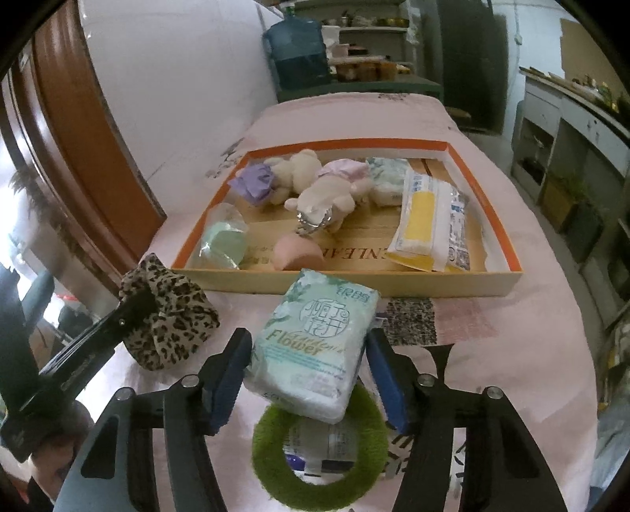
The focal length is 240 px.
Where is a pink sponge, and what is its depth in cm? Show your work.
Position in the image: (295, 254)
Opposite edges: (273, 250), (321, 250)
Size in pixels = 321 - 273 = 48 px
Actual size ≈ 3.7 cm
Distance from the camera = focal length × actual size / size in pixels = 240 × 3.7 / 48 = 18.5 cm
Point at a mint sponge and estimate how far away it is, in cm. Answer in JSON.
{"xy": [223, 244], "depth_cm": 19.9}
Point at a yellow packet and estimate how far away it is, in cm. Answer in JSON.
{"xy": [427, 213], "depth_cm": 18.6}
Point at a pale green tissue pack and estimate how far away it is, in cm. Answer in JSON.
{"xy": [315, 343], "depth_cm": 10.7}
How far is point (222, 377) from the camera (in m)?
0.078
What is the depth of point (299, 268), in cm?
17.5
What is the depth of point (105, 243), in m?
0.254
